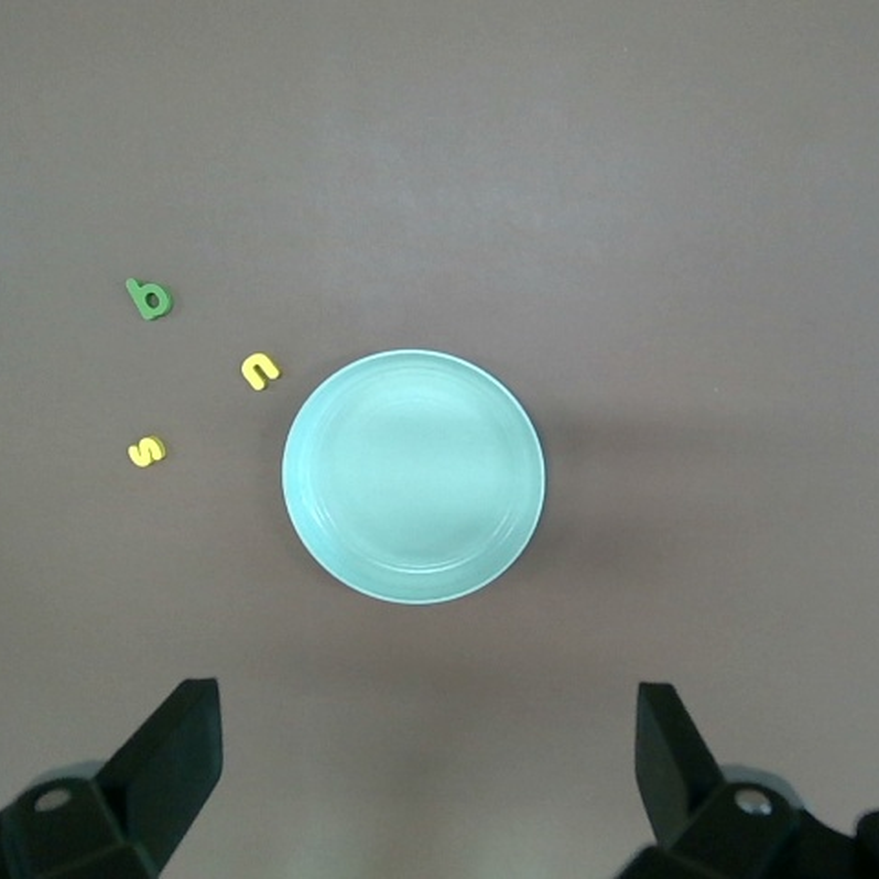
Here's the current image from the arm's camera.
fingertips to the green plate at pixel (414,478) under 60 cm? Write 1 for yes and 0 for no.
1
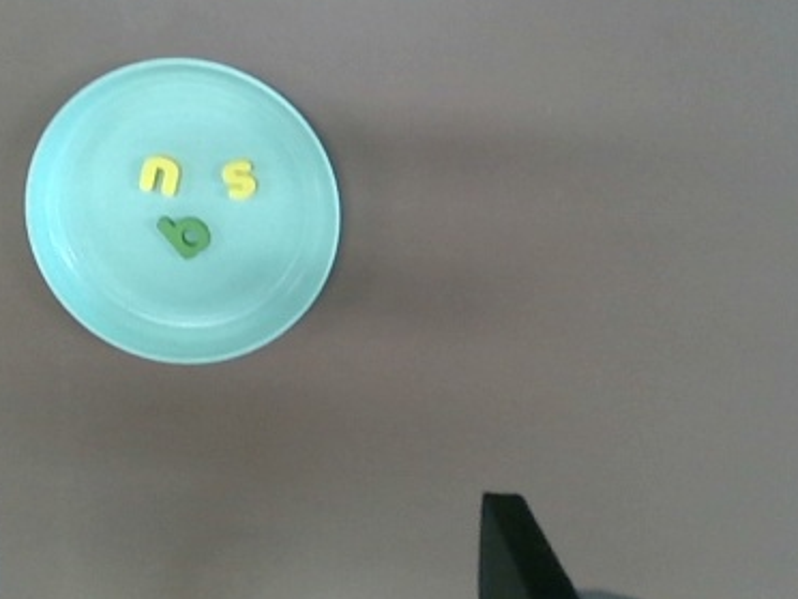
fingertips to the green plate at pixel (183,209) under 60 cm? Write 1 for yes and 0 for no.
1
